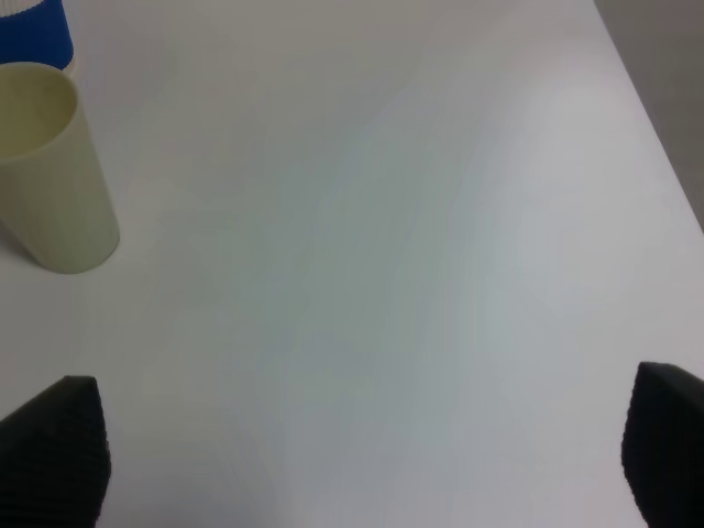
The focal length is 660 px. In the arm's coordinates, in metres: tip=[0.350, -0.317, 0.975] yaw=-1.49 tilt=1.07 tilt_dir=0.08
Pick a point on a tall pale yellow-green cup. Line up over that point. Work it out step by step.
Tall pale yellow-green cup: at (55, 198)
Spot straight below the gripper: below the image
Gap right in the image ~ -0.153 m
Gap up in the image ~ 0.190 m
Image right, in the arm's axes = (cos(yaw), sin(yaw)) = (cos(-1.49), sin(-1.49)) = (0.081, -0.997)
Image up, in the arm's axes = (-sin(yaw), cos(yaw)) = (0.997, 0.081)
Move = gap right * image right + gap up * image up = -0.153 * (0.081, -0.997) + 0.190 * (0.997, 0.081) = (0.177, 0.168) m
Goal = tip + move = (0.350, -0.317) + (0.177, 0.168) = (0.527, -0.149) m
Distance to move = sqrt(0.177**2 + 0.168**2) = 0.244 m
Already lined up (within 0.02 m)? 0.244 >= 0.02, so no
